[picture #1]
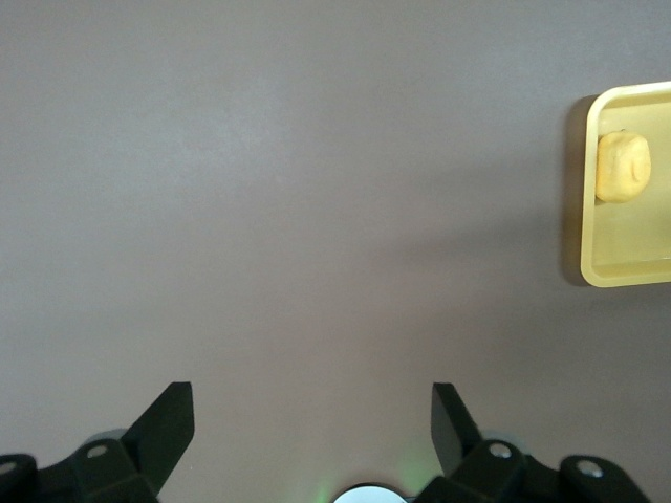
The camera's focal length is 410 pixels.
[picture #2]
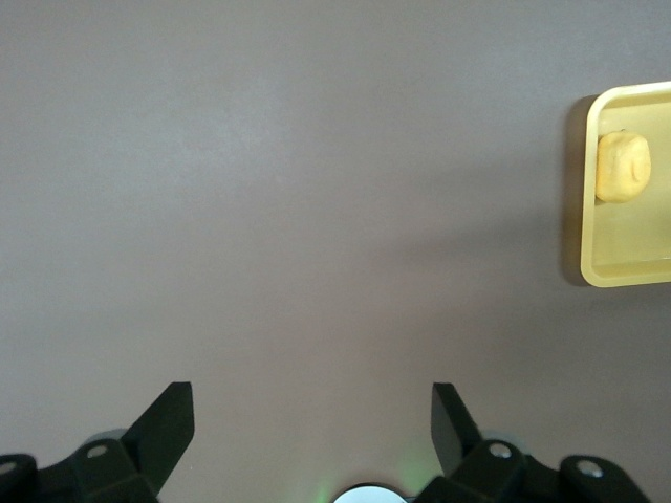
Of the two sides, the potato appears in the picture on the right.
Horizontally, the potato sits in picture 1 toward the right.
